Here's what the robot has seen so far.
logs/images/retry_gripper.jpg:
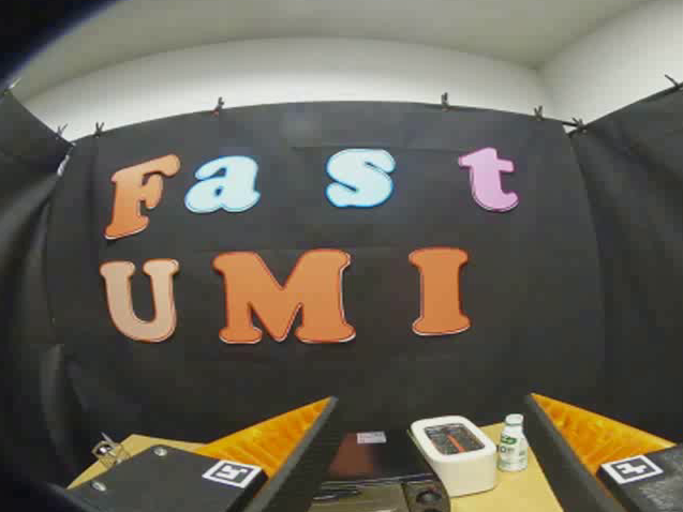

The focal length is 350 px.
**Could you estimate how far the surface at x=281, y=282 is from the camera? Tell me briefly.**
I'd estimate 89.6 cm.

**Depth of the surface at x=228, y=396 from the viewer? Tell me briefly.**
Roughly 85.1 cm.

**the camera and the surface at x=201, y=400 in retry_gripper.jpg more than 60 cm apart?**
yes

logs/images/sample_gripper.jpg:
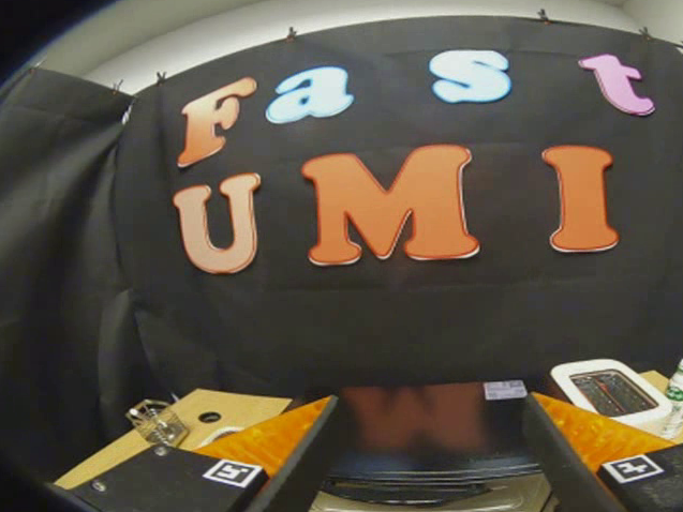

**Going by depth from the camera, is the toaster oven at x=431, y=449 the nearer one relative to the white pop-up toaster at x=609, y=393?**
yes

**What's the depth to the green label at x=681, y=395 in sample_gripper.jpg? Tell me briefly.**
Its depth is about 27.0 cm.

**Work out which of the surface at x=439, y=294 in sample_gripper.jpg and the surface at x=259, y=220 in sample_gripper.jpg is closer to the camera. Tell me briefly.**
It looks like the surface at x=439, y=294 in sample_gripper.jpg is nearer.

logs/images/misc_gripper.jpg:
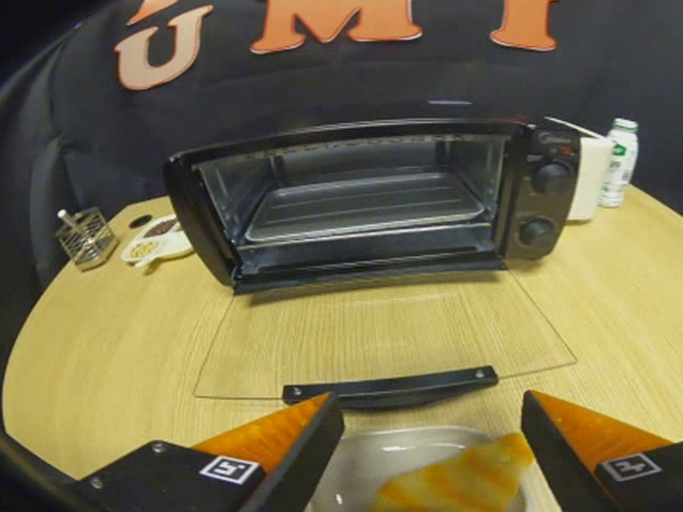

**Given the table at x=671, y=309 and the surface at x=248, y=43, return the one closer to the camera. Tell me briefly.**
The table at x=671, y=309 is the nearer one.

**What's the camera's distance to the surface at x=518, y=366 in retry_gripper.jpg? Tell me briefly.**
Looks like 87.1 cm.

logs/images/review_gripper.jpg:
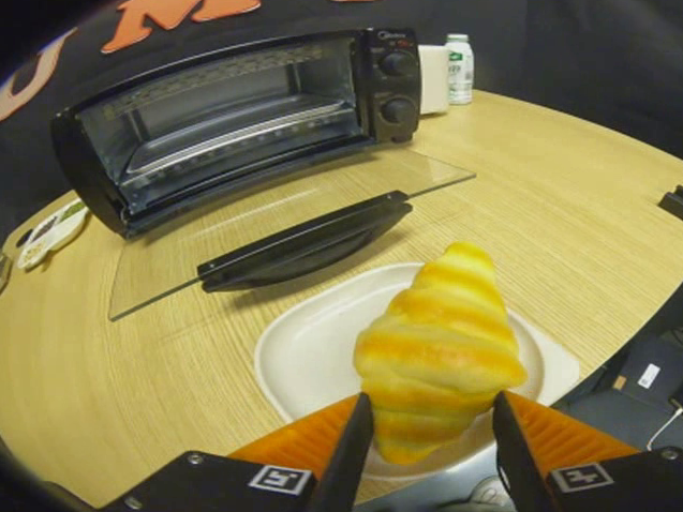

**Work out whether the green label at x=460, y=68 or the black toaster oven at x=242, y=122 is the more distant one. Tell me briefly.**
Looks like the green label.

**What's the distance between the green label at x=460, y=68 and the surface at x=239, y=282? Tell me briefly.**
57.9 cm

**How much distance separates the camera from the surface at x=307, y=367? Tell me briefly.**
Around 18.9 cm.

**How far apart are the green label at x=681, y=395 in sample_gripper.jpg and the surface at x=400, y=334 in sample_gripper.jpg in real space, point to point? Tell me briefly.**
About 57.9 cm, straight-line.

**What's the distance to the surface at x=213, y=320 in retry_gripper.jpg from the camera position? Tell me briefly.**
88.0 cm or so.

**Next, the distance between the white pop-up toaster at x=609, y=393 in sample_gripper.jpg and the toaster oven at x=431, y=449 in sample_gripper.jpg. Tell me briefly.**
That's roughly 28.2 cm.

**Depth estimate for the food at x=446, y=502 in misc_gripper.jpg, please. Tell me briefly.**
I'd estimate 15.4 cm.

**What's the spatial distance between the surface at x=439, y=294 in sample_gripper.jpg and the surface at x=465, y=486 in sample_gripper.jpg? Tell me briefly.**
Roughly 53.6 cm in a straight line.

